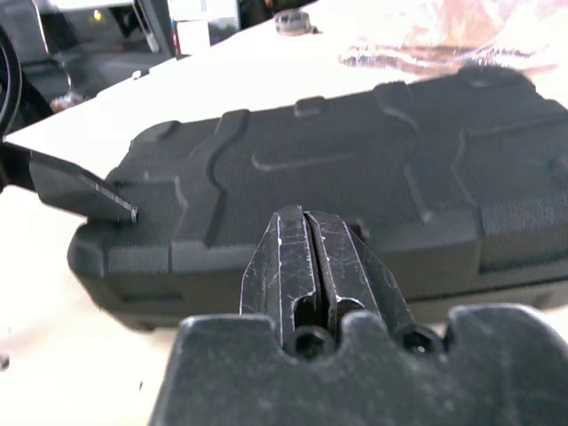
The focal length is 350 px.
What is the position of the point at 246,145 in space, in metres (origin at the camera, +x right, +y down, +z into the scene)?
(-0.017, -0.032, 0.178)

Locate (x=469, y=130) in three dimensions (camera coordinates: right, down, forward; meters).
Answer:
(0.083, -0.034, 0.153)

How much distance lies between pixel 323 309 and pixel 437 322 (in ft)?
0.305

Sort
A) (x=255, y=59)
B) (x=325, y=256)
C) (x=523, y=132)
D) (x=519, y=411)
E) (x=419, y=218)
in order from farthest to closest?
(x=255, y=59) > (x=523, y=132) > (x=419, y=218) > (x=325, y=256) > (x=519, y=411)

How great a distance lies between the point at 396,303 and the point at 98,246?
0.121 metres

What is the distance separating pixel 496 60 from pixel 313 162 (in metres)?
0.231

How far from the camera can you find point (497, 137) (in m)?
0.145

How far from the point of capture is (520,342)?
1.82 inches

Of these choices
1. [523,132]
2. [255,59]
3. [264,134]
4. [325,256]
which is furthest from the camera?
[255,59]

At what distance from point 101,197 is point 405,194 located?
127 millimetres

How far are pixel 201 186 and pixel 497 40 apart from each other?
0.295 meters

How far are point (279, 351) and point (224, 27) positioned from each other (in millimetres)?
913

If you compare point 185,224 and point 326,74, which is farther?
point 326,74

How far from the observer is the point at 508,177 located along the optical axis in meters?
0.124

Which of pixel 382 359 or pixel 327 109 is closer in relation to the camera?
pixel 382 359

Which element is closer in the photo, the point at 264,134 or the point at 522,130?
the point at 522,130

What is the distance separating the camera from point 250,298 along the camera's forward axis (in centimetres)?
6.4

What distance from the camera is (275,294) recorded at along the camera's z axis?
0.062m

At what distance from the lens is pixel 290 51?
51.7 centimetres

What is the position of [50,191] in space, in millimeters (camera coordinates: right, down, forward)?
(-103, -8, 157)

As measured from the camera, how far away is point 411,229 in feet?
0.377

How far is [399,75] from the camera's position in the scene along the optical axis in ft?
1.135

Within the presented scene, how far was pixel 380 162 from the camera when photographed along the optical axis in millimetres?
148
